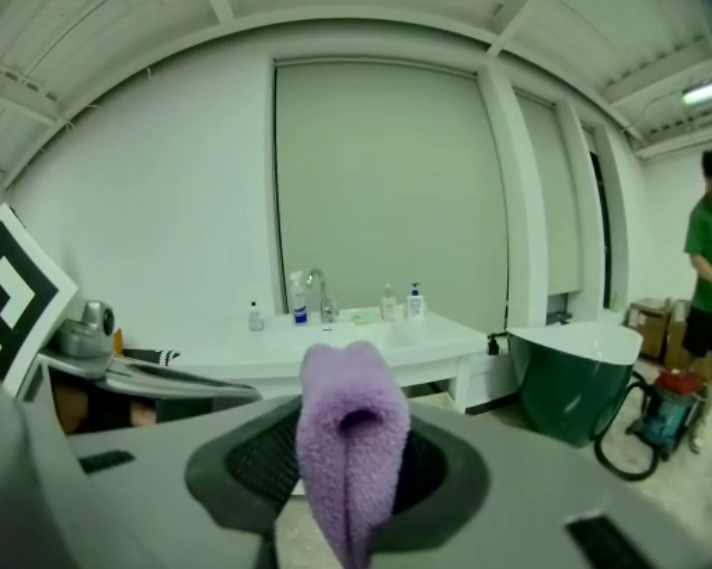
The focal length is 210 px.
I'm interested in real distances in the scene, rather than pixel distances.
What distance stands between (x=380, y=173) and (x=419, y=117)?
0.51 meters

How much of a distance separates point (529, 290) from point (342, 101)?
166.4cm

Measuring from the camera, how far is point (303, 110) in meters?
1.03

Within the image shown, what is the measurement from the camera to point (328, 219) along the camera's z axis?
44.18 inches

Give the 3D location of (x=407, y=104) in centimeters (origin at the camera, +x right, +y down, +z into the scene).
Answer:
(34.2, -115.5, 110.5)

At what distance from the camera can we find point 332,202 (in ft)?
3.66

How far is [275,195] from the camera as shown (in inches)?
41.77

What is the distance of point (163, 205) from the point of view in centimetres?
84.8

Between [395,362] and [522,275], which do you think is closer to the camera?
[395,362]

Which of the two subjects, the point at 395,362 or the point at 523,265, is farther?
the point at 523,265

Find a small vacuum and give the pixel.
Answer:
[665,409]

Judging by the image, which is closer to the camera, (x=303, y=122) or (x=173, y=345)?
(x=173, y=345)

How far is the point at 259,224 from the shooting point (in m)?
0.92

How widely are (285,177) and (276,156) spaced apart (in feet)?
0.47

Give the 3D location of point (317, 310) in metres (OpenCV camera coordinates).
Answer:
(-0.198, 0.135, 1.067)

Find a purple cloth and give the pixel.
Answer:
(348, 418)

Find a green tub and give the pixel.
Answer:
[575,377]

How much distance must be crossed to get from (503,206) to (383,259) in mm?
962

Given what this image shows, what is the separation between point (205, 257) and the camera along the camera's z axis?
2.955ft

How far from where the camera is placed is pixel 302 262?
1.13m
